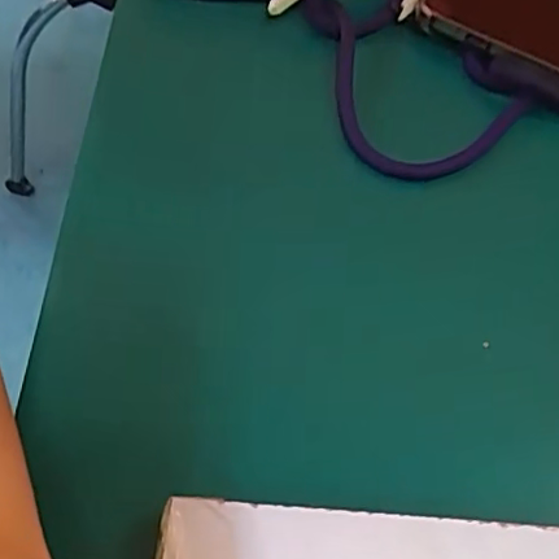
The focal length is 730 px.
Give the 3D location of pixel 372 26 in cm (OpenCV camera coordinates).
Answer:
(5.3, -13.9, 43.4)

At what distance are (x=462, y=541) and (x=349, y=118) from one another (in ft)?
0.733

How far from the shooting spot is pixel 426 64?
413 mm

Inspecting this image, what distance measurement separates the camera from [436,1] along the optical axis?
0.422 meters

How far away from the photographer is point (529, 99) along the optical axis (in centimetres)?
39.2

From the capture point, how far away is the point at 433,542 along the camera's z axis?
0.803 ft

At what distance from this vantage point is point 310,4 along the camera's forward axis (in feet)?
1.387

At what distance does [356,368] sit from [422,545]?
0.282 m

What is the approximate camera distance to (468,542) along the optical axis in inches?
9.63

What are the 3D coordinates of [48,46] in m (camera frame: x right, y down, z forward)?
(-0.451, -0.446, 1.509)

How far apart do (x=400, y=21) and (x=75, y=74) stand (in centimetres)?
124.7

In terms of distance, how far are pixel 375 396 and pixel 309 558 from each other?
28.8 cm

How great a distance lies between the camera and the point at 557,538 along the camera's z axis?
0.245m

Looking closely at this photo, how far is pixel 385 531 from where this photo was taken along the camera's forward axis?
247mm

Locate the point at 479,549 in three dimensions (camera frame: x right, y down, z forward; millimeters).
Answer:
(70, 95, 243)

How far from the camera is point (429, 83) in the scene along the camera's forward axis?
1.319 feet
